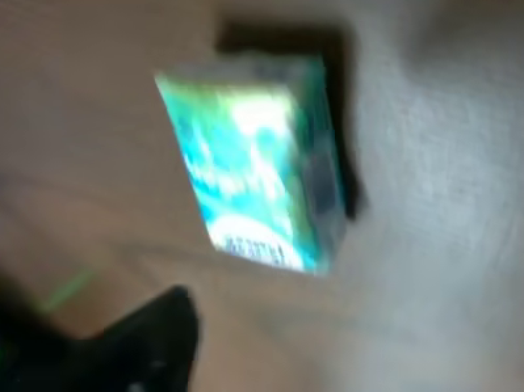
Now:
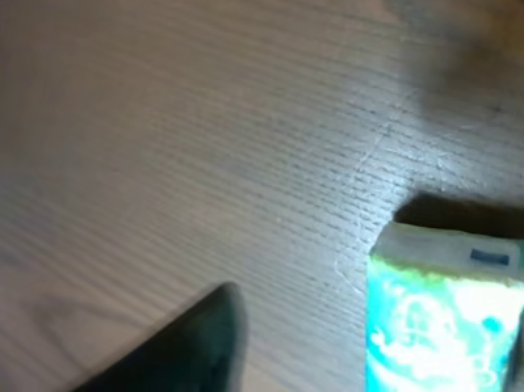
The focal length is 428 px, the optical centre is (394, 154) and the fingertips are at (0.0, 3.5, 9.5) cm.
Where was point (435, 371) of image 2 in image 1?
[231, 187]
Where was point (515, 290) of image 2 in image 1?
[278, 97]
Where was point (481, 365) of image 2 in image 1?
[268, 177]
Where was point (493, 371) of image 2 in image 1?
[280, 183]
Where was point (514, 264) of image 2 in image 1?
[297, 77]
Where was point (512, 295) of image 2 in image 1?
[277, 102]
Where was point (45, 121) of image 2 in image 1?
out of view
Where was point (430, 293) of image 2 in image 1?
[208, 111]
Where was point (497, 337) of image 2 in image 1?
[272, 147]
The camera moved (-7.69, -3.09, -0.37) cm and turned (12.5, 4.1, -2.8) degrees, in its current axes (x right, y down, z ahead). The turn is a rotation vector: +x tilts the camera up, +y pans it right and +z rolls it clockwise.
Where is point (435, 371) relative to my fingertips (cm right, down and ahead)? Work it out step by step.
Same point in image 1: (231, 187)
Lens distortion: small
With the camera's turn undone = (231, 187) rotated by (-12.5, -4.1, 2.8) degrees = (183, 277)
Disparity in x = 183 - 435 = -252 px
Pixels from centre = 183 - 394 = -211 px
Depth = (focal length * move right - pixels from centre * move ahead) / disparity = (428 * (-7.69) - (-211) * (-0.37)) / (-252) = (-3291.32 - 78.07) / (-252) = -3369.39 / (-252) = 13.4 cm
Right of the camera = (x - centre x) * depth / focal length = (435 - 394) * 13.4 / 428 = 1.3 cm
Down from the camera = (y - centre y) * depth / focal length = (371 - 154) * 13.4 / 428 = 6.8 cm
Offset = (right, down, depth) - fingertips = (1.3, 6.8, 13.4) - (0.0, 3.5, 9.5) = (1.3, 3.3, 3.9) cm
Between the fingers? no
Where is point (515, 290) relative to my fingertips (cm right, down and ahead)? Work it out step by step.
Same point in image 1: (278, 97)
Lens distortion: small
With the camera's turn undone = (278, 97) rotated by (-12.5, -4.1, 2.8) degrees = (246, 184)
Disparity in x = 246 - 515 = -269 px
Pixels from centre = 246 - 394 = -148 px
Depth = (focal length * move right - pixels from centre * move ahead) / disparity = (428 * (-7.69) - (-148) * (-0.37)) / (-269) = (-3291.32 - 54.76) / (-269) = -3346.08 / (-269) = 12.4 cm
Right of the camera = (x - centre x) * depth / focal length = (515 - 394) * 12.4 / 428 = 3.5 cm
Down from the camera = (y - centre y) * depth / focal length = (290 - 154) * 12.4 / 428 = 3.9 cm
Offset = (right, down, depth) - fingertips = (3.5, 3.9, 12.4) - (0.0, 3.5, 9.5) = (3.5, 0.4, 2.9) cm
Between the fingers? no
